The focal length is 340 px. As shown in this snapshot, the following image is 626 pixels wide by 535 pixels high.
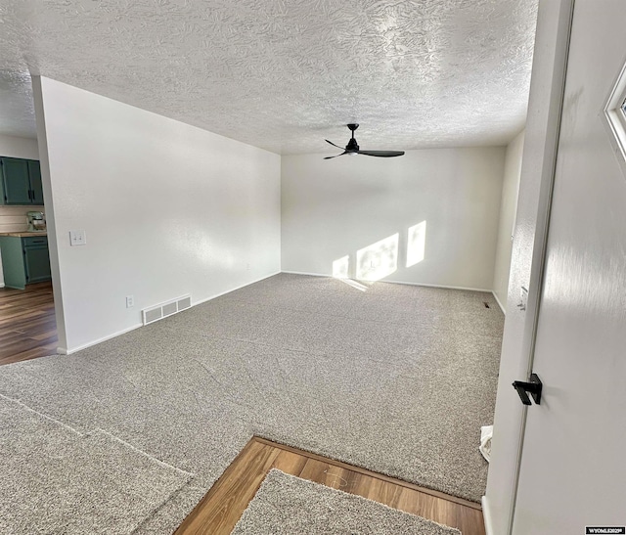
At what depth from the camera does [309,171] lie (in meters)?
6.52

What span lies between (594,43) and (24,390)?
139 inches

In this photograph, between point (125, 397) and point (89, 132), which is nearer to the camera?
point (125, 397)

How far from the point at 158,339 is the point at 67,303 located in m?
0.86

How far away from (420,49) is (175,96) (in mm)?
2200

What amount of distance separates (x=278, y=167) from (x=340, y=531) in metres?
6.09

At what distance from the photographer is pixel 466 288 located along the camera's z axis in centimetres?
584

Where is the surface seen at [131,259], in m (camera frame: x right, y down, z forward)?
(-1.98, -0.09, 3.67)

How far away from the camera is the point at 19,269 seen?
17.7 ft

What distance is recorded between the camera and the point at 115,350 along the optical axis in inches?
125

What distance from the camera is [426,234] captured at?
5957 mm

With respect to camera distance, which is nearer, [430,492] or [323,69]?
[430,492]

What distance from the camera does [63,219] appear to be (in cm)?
295

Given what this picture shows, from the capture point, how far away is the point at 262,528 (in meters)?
1.43

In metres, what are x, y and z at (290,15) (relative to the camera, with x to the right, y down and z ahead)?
(-0.12, -1.34, 1.79)

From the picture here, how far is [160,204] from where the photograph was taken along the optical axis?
13.0 feet

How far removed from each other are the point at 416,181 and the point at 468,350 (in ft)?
11.4

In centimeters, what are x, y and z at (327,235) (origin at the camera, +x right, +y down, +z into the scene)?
(28, -63, 657)

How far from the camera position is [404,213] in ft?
19.7

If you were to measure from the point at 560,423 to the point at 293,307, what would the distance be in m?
3.96

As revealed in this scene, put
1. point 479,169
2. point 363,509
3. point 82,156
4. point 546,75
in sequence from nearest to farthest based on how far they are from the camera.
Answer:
1. point 546,75
2. point 363,509
3. point 82,156
4. point 479,169

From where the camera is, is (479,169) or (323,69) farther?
(479,169)

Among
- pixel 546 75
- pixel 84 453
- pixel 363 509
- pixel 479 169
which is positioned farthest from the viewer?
pixel 479 169
